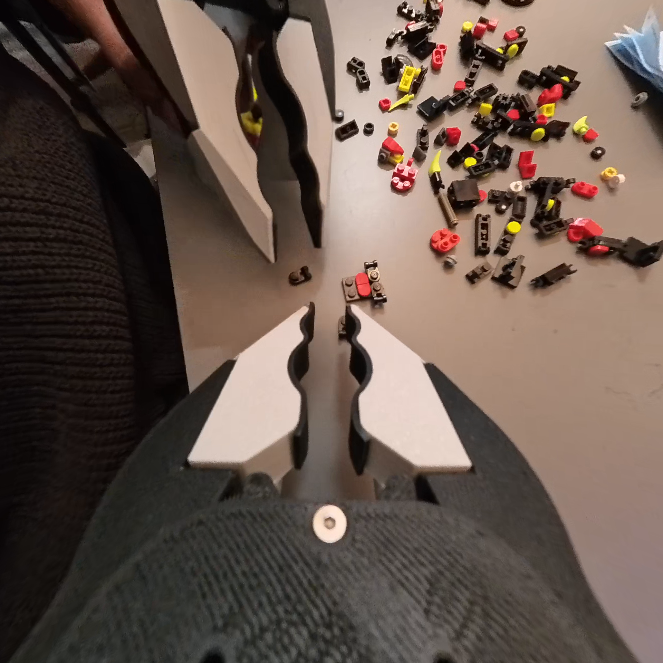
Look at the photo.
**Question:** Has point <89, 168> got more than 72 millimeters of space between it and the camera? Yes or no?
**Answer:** Yes

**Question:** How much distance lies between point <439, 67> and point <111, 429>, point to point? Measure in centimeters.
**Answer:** The straight-line distance between point <439, 67> and point <111, 429> is 33 centimeters.

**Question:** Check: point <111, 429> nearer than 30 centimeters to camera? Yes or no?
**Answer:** Yes

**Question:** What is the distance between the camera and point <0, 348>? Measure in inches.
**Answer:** Point <0, 348> lies at roughly 5 inches from the camera.

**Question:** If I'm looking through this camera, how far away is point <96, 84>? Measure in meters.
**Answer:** The camera sees point <96, 84> at a depth of 1.09 meters.

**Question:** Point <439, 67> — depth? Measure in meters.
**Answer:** From the lens, point <439, 67> is about 0.22 meters away.

